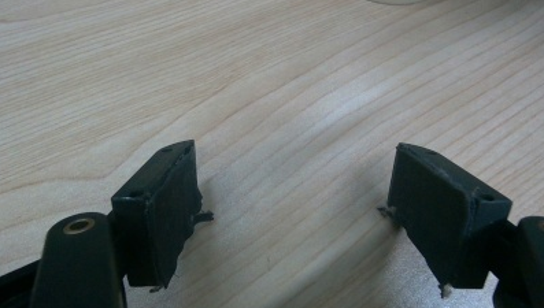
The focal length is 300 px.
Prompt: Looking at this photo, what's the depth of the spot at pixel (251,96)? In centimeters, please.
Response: approx. 12.7 centimeters

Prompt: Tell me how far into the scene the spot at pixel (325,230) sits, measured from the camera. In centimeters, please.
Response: approx. 10.1 centimeters

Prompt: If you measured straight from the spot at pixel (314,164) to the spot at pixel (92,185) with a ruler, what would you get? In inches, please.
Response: approx. 3.2 inches

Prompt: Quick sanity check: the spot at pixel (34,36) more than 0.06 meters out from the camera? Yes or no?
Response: yes

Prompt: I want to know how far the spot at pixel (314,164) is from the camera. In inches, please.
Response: approx. 4.4 inches

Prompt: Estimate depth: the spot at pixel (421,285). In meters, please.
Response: approx. 0.093 meters

